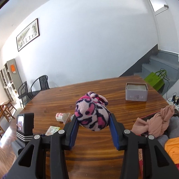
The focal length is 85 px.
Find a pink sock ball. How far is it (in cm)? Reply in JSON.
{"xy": [92, 110], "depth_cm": 10.3}
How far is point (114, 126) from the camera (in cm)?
8.5
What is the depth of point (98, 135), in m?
0.257
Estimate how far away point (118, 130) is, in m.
0.078
